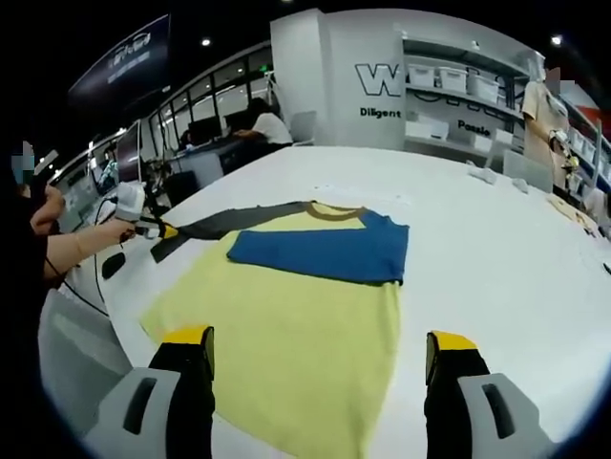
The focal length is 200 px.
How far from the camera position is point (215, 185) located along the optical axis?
70.2 centimetres

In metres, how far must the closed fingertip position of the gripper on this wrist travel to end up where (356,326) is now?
0.110

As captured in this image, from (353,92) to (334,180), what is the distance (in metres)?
2.288

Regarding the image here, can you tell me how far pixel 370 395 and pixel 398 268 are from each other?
180 mm

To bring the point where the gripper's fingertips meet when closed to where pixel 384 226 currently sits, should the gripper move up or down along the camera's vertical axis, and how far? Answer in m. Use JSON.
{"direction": "up", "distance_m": 0.081}

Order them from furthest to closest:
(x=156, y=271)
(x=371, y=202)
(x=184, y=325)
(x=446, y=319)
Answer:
(x=371, y=202)
(x=156, y=271)
(x=184, y=325)
(x=446, y=319)

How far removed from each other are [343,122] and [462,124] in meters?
1.603

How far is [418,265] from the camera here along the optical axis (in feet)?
0.944

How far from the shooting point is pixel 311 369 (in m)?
0.182

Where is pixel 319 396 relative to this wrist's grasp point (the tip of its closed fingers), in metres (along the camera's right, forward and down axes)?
(-0.009, 0.029, 0.100)

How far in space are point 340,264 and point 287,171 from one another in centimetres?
52.5

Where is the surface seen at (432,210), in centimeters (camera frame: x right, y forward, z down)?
(27.4, 41.8, -6.8)

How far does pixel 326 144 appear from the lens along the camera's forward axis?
2.405m

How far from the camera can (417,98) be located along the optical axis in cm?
178.6

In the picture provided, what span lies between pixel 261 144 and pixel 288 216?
1.946 metres

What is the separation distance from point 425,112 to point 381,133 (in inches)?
26.47

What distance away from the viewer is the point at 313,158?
0.854 metres

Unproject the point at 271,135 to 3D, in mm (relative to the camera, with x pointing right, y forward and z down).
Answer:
(-493, 1953, -1137)

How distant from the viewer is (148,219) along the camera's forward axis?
340 mm

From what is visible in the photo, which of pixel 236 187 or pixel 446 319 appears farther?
pixel 236 187

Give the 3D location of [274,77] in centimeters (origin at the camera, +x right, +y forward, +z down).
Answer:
(-54.8, 194.6, -208.9)

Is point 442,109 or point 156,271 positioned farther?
point 442,109

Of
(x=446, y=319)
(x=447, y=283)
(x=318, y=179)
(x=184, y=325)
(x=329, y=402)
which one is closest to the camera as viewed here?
(x=329, y=402)

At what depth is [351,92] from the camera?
2069mm

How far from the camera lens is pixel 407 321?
215 millimetres

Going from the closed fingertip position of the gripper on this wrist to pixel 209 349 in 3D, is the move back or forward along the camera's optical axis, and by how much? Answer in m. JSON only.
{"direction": "back", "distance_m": 0.045}

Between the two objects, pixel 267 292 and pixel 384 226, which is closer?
pixel 267 292
